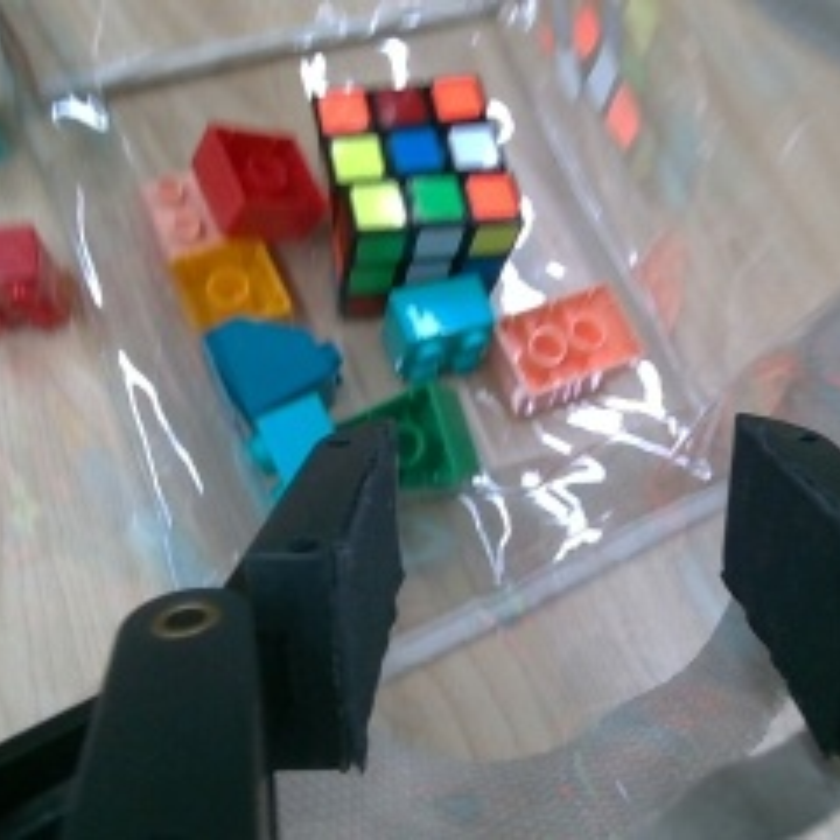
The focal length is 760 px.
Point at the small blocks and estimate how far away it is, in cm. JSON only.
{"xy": [568, 358], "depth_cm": 26.6}
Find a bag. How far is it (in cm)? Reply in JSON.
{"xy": [740, 264], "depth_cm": 32.0}
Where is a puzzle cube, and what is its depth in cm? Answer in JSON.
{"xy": [411, 166], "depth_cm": 23.5}
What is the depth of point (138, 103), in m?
0.289
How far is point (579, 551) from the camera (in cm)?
26.0
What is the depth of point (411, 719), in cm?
23.6
